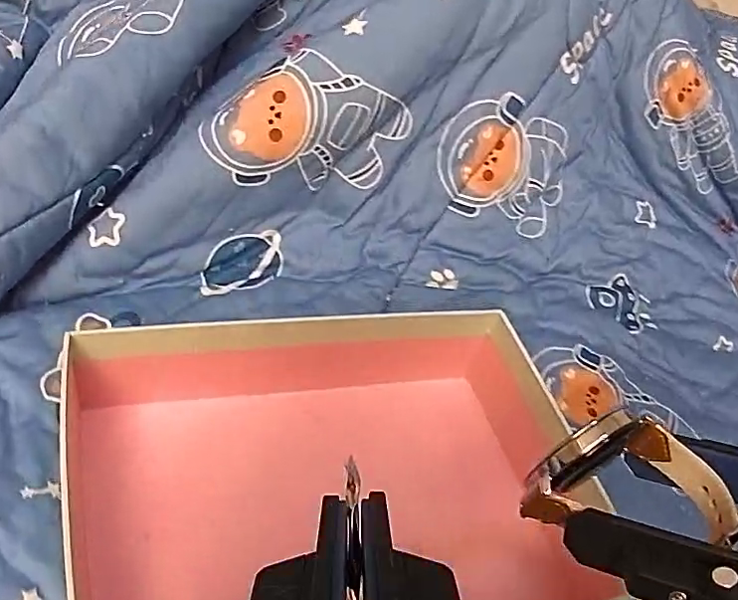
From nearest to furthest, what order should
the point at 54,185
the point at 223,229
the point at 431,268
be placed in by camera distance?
1. the point at 54,185
2. the point at 223,229
3. the point at 431,268

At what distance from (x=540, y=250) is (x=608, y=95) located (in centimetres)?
13.6

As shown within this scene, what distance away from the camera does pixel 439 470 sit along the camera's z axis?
27.1 centimetres

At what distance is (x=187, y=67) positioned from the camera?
290 mm

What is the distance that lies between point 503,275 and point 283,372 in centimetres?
17.9

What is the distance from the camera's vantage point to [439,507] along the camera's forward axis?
25.5 cm

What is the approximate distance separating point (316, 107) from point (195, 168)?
0.07 meters

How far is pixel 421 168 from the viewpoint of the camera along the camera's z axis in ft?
1.18

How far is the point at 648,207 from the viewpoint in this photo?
45.0cm

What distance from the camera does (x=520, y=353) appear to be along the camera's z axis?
272 millimetres

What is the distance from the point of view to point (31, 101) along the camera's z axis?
0.818ft

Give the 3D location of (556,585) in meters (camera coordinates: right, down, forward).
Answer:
(0.084, 0.124, 0.239)

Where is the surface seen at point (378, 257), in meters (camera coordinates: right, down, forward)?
(0.006, -0.026, 0.363)

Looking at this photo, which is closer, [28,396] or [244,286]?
[28,396]

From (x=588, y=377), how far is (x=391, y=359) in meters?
0.13

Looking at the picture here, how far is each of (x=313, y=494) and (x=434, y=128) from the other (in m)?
0.22

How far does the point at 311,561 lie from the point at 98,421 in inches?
7.25

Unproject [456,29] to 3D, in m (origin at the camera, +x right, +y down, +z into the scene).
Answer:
(0.049, -0.154, 0.321)

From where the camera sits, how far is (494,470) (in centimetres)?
27.8

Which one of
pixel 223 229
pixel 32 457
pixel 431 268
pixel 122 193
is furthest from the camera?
pixel 431 268

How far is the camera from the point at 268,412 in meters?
0.27

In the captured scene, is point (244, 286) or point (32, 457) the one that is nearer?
point (32, 457)

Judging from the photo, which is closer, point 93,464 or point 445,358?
point 93,464
